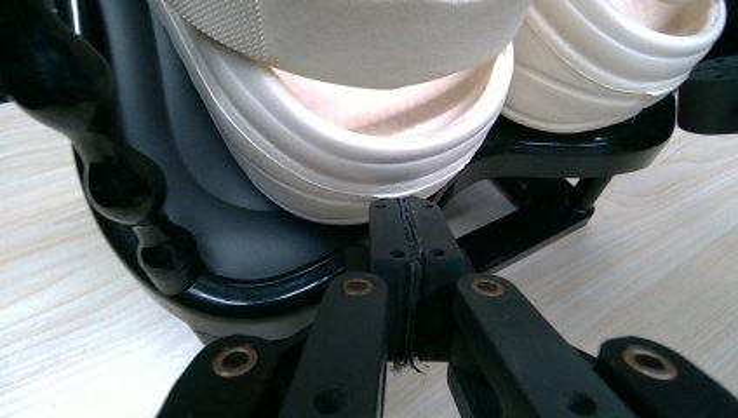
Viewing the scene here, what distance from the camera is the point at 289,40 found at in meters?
0.09

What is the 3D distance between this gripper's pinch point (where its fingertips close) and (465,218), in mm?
177

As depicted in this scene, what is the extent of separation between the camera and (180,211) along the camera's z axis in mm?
126

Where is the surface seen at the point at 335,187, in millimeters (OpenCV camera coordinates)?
(-9, -6, 100)

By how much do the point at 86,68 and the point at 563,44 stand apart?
0.13m

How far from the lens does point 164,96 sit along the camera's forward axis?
140 mm

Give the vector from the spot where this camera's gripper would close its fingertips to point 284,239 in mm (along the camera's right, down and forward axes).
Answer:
(-38, 3, 16)

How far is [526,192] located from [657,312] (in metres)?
0.11

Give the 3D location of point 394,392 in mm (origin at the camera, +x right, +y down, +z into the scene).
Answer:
(13, 98, 201)

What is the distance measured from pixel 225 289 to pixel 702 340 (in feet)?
0.90

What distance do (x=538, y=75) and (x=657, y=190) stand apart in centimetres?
24.4

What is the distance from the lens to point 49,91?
0.214 feet

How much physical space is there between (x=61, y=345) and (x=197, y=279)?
158 millimetres

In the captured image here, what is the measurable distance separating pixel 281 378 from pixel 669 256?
1.002ft

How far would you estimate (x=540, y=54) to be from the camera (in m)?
0.13

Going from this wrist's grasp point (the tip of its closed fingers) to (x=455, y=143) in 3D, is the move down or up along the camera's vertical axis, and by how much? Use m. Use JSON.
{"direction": "up", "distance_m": 0.026}

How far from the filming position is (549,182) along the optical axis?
0.938 feet

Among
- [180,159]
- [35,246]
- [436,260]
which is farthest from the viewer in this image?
[35,246]

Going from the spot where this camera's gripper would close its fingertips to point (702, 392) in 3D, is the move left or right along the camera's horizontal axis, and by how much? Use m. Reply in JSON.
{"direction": "right", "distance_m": 0.034}

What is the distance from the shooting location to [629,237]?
27.4cm

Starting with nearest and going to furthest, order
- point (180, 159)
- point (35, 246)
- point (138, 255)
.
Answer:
point (138, 255) → point (180, 159) → point (35, 246)

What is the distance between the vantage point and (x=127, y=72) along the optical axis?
13.9cm

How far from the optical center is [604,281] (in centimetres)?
25.0

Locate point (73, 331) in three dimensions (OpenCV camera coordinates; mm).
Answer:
(-168, 70, 213)

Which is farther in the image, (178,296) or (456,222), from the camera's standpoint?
(456,222)

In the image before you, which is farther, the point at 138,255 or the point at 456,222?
the point at 456,222

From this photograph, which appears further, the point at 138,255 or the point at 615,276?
the point at 615,276
